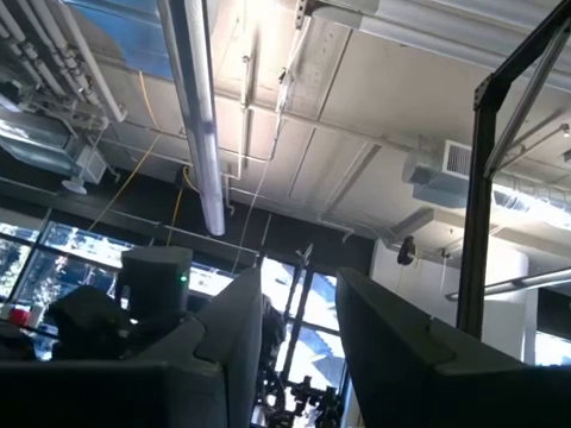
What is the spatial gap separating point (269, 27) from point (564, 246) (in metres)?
3.152

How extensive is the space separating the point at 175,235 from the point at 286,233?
3.774ft

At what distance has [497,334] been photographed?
144.59 inches

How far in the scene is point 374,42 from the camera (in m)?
2.131

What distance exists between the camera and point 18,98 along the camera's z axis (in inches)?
103.51

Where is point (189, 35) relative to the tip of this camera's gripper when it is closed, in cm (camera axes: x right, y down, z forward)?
(-42.8, -80.9, 157.1)

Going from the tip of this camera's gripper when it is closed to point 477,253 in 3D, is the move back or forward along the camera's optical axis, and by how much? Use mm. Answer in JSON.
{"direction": "forward", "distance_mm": 625}

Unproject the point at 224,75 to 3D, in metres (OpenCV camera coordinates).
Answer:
(-0.413, -0.929, 2.572)

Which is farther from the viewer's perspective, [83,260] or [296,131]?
[83,260]

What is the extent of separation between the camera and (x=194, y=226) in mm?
3980

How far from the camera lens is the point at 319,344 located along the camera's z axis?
12.494 ft

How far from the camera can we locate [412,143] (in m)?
2.783

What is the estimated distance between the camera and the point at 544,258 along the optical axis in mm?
3594

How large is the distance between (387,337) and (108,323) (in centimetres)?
26.6

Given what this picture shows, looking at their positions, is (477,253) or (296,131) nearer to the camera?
(477,253)

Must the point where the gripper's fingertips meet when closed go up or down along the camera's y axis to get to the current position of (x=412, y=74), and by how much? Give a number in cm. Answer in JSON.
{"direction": "up", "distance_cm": 83.0}

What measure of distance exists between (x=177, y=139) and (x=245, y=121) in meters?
0.755

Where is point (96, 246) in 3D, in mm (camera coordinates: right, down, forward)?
(-1893, 328, 3776)

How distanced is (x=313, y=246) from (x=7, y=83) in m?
2.907

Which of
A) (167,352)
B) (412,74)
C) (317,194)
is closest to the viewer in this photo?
(167,352)

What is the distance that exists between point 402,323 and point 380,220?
384.1 centimetres

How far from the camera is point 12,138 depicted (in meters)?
3.344

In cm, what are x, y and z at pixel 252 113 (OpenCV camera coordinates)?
(-24.4, -74.3, 284.9)

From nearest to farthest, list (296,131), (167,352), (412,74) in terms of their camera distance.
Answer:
(167,352) < (412,74) < (296,131)

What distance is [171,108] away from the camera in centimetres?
295.7

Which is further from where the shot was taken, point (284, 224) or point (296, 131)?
point (284, 224)

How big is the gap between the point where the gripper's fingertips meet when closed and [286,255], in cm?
394.1
